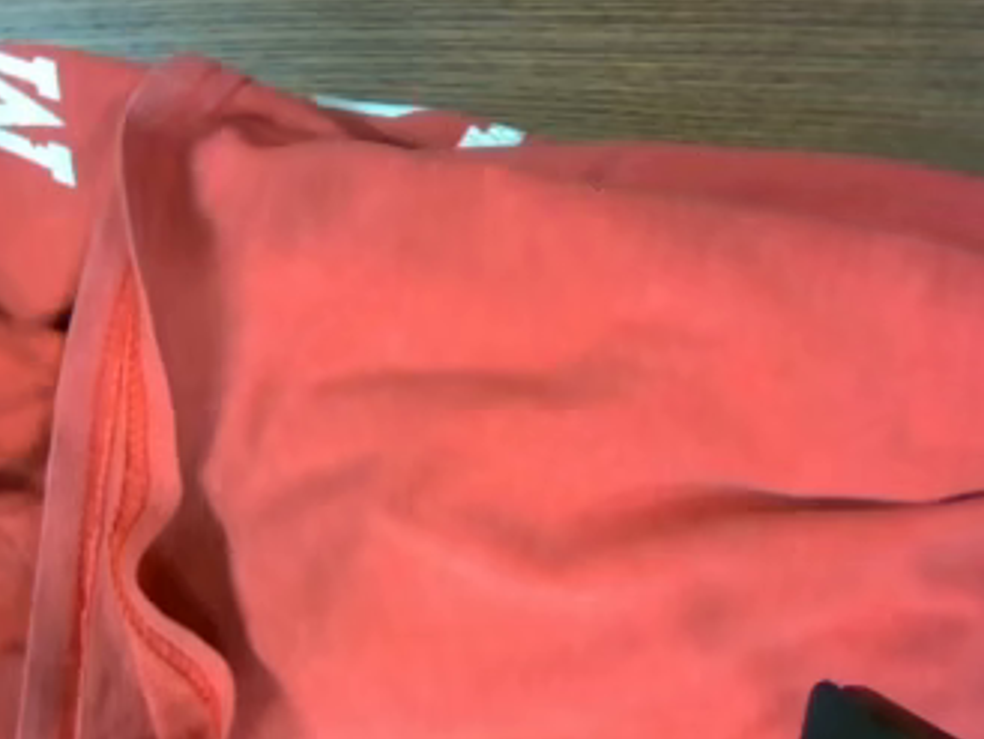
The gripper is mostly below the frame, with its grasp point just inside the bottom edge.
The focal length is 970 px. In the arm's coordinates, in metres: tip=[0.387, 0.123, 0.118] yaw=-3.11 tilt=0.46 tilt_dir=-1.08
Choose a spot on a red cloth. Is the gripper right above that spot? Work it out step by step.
Red cloth: at (542, 444)
Spot straight below the gripper: (518, 533)
Error right in the image ≈ 0.005 m
Error up in the image ≈ 0.018 m
Image right, in the arm's axes = (cos(yaw), sin(yaw)) = (cos(-3.11), sin(-3.11)) = (-1.000, -0.032)
Image up, in the arm's axes = (-sin(yaw), cos(yaw)) = (0.032, -1.000)
Move = error right × image right + error up × image up = 0.005 × (-1.000, -0.032) + 0.018 × (0.032, -1.000) = (-0.004, -0.018) m
Target = tip + move = (0.387, 0.123) + (-0.004, -0.018) = (0.383, 0.105) m
Distance to move = √((-0.004)² + (-0.018)²) = 0.018 m
Lined up (within 0.02 m)? 0.018 < 0.02, so yes
